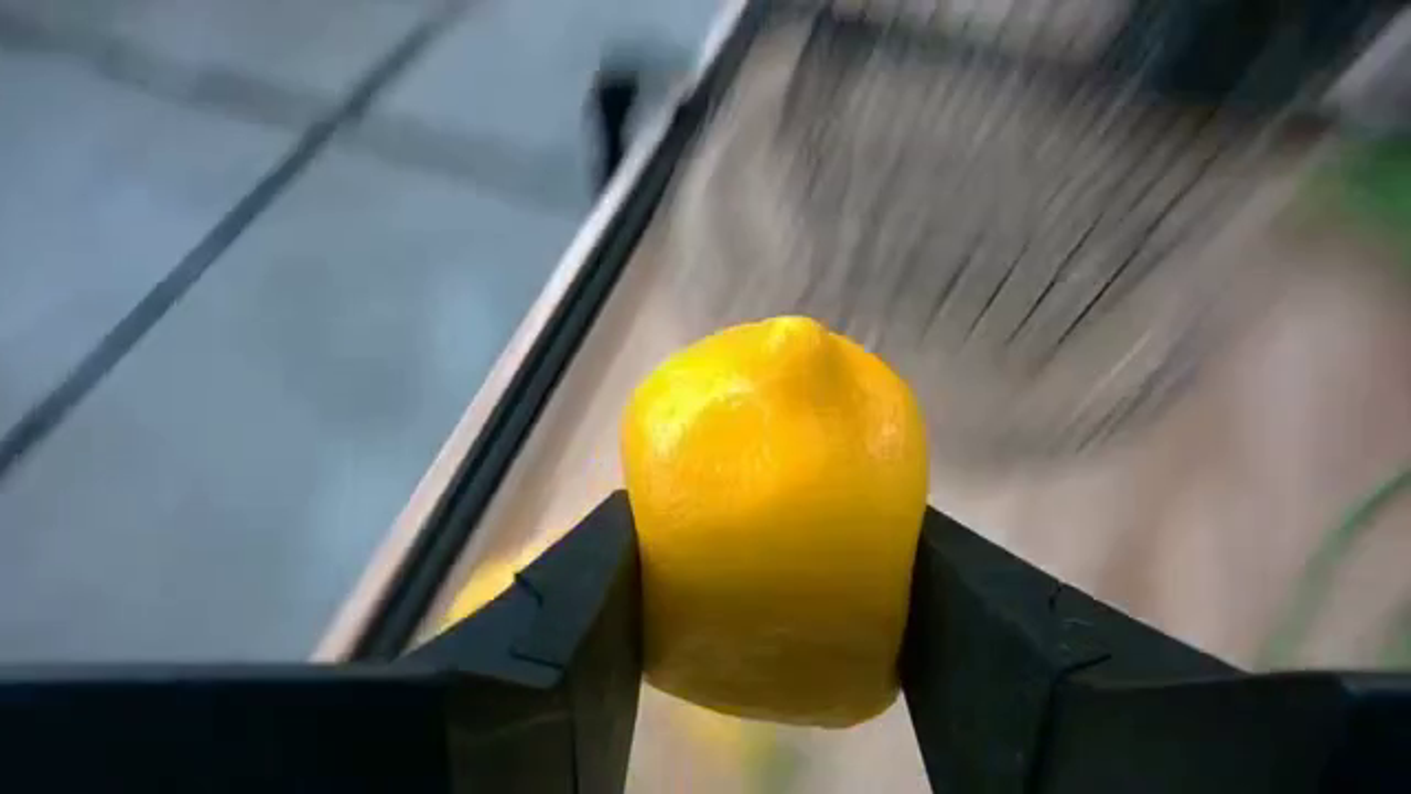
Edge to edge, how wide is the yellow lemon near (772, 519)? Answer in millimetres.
35 mm
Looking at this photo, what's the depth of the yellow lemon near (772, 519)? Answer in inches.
3.2 in
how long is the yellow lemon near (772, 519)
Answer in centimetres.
5.3 cm
